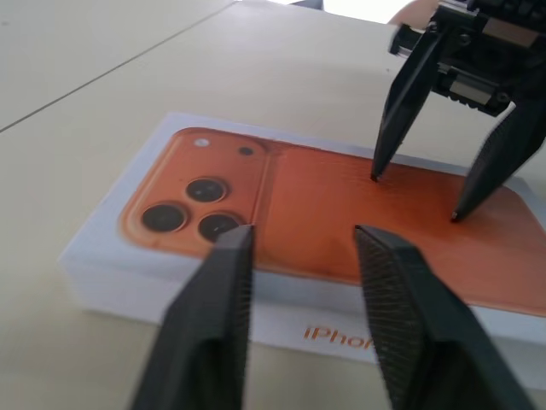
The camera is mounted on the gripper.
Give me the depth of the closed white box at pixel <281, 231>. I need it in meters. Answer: Close to 0.118 meters.
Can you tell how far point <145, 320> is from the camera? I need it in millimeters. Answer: Depth: 114 millimeters.
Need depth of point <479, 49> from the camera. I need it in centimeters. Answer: About 14.7 centimeters from the camera.
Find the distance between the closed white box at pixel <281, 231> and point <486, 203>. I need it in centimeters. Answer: It's about 9.6 centimeters.
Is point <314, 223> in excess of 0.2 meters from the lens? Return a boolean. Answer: false
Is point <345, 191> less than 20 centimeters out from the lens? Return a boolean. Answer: true
